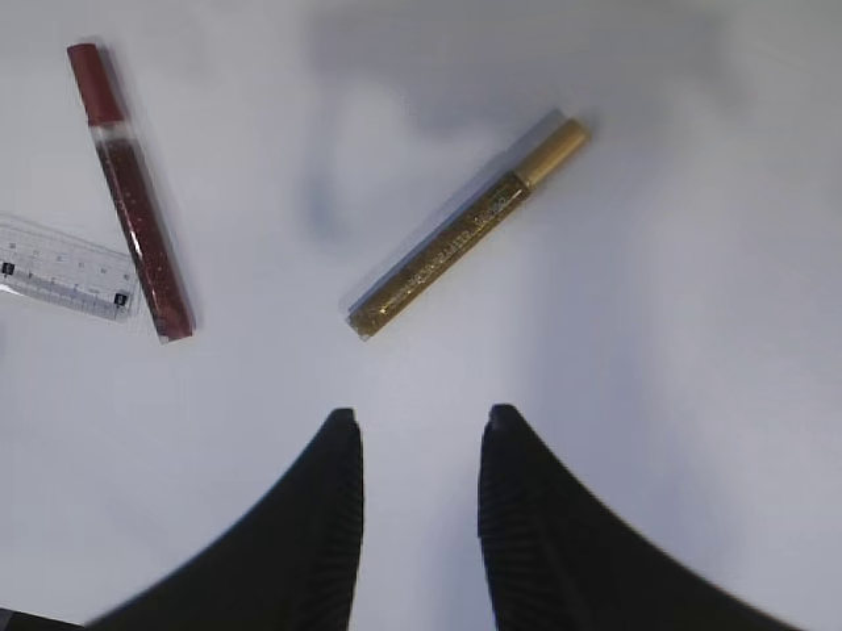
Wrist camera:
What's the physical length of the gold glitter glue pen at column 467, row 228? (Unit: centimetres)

roughly 13.1 centimetres

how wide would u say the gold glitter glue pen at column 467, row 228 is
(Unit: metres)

roughly 0.014 metres

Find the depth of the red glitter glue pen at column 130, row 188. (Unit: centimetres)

roughly 28.3 centimetres

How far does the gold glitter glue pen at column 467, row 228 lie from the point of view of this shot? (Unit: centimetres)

roughly 27.6 centimetres

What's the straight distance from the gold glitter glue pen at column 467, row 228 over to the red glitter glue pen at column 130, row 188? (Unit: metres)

roughly 0.147 metres

